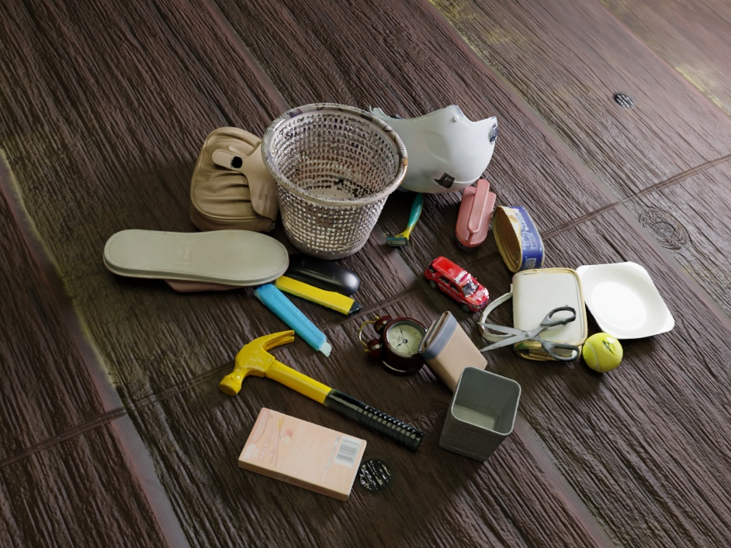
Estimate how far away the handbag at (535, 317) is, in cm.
121.8
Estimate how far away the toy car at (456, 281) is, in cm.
122.3
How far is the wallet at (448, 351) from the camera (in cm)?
110.7
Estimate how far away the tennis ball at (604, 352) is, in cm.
119.2
